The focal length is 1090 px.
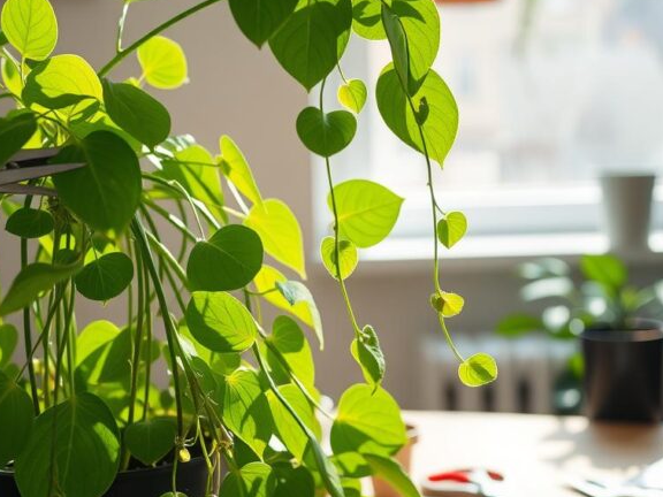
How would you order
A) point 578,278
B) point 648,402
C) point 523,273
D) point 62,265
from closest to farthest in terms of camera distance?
point 62,265 → point 648,402 → point 523,273 → point 578,278

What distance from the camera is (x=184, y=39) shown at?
248cm

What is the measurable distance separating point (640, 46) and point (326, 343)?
113cm

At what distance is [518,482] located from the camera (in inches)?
47.0

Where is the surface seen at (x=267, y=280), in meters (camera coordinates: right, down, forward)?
(-0.05, 0.02, 0.82)

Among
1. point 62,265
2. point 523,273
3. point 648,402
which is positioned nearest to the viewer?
point 62,265

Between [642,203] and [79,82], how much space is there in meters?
1.95

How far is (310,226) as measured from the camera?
2.54m

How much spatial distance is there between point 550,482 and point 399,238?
5.30 ft

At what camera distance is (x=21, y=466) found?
0.59 m

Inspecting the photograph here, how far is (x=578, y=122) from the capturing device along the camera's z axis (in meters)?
2.83

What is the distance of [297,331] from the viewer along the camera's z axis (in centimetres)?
75

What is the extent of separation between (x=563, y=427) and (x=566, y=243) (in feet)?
4.16

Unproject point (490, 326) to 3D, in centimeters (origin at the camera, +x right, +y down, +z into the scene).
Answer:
(39, 19, 268)

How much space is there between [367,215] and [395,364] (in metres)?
1.93

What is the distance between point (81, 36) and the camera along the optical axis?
249cm

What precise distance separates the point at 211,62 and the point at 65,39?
34 centimetres

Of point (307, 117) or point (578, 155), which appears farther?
point (578, 155)

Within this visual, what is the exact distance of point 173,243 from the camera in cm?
242

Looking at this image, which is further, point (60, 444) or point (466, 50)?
point (466, 50)

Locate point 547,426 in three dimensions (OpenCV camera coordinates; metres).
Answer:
(0.28, 0.23, 1.43)

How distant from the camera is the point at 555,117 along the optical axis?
2828 millimetres

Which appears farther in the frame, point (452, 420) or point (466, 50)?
point (466, 50)
